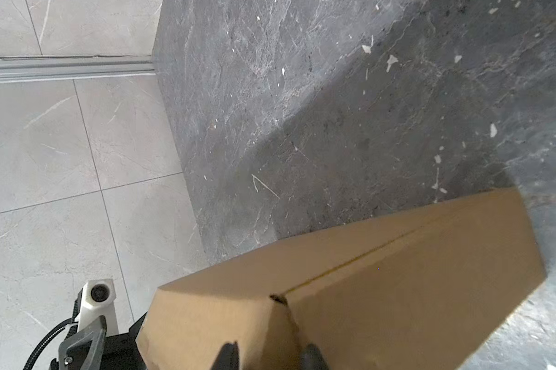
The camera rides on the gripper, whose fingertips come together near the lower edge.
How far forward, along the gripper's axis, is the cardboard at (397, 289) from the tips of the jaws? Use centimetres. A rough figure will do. The fingertips would draw level with the cardboard at (397, 289) after a forward move of 3 centimetres.
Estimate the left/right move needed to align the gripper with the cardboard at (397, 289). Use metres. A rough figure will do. The lateral shift required before the jaws line up with the cardboard at (397, 289) is 0.05 metres right.
